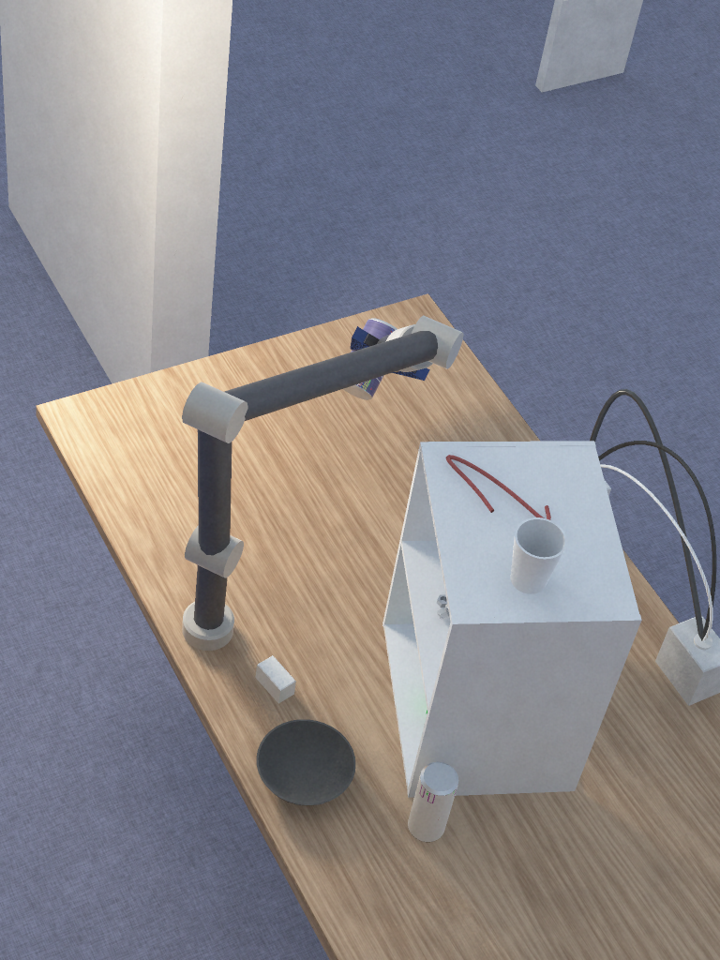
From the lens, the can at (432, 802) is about 2.4 m away.
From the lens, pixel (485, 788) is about 2.5 m away.
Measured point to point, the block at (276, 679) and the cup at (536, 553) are 0.5 m apart.
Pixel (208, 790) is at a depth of 3.4 m.
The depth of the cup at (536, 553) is 2.2 m.
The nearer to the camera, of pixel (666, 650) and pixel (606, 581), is pixel (606, 581).
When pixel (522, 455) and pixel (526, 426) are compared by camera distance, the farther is pixel (526, 426).
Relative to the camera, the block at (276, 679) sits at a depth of 2.6 m.
